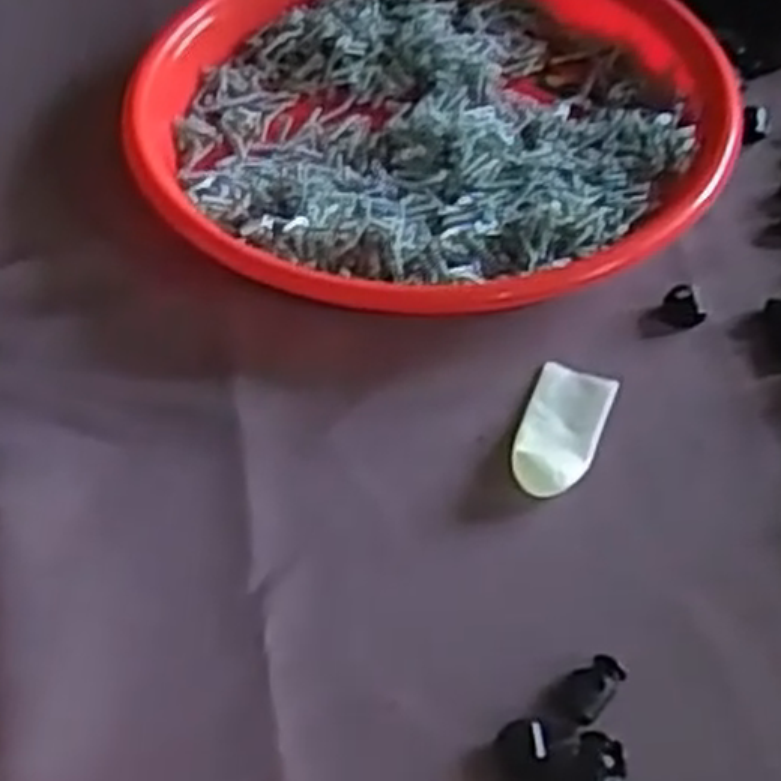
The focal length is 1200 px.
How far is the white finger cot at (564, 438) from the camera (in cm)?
40.0
